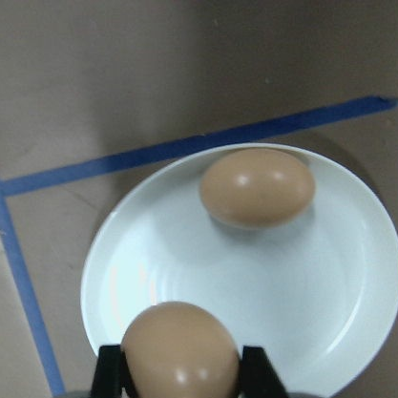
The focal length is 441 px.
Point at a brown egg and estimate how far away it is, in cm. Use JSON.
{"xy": [179, 363], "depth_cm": 13.9}
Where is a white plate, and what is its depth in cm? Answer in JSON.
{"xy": [306, 286], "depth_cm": 26.8}
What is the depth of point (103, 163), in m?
0.250
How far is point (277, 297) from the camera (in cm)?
27.1
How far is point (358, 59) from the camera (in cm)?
23.1
